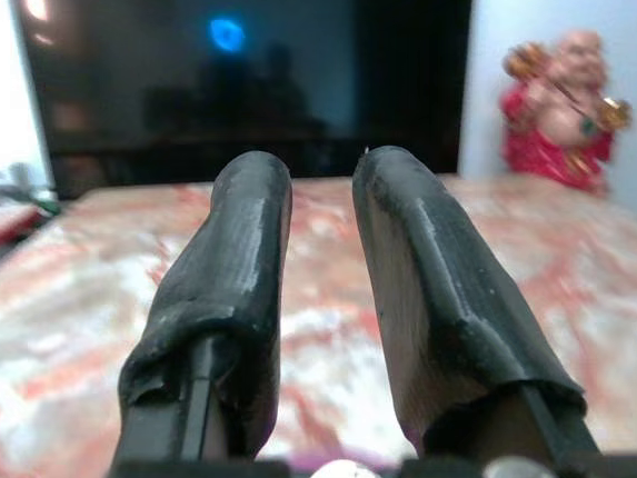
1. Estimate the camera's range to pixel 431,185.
8 centimetres
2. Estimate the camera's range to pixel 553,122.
111 centimetres
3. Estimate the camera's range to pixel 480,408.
7 centimetres
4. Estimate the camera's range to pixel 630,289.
49 centimetres
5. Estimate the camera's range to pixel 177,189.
90 centimetres
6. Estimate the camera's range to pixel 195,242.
7 centimetres
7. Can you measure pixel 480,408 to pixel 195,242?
5 centimetres
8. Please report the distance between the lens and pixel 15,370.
35 centimetres
